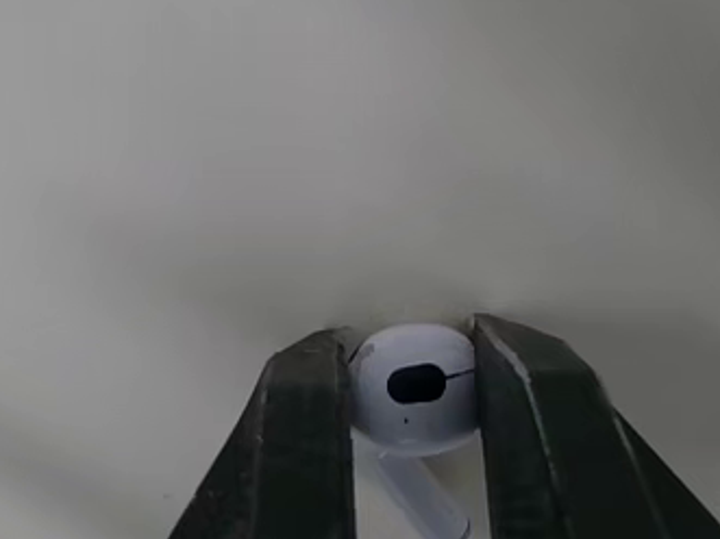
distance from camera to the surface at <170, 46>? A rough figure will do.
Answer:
About 9 centimeters.
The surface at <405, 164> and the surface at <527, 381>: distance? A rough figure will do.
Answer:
Somewhere around 3 centimeters.
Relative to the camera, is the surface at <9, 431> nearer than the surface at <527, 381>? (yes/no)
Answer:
no
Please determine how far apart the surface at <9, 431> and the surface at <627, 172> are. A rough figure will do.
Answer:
Looks like 8 centimeters.
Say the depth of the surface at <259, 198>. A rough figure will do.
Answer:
It's 10 centimeters away.
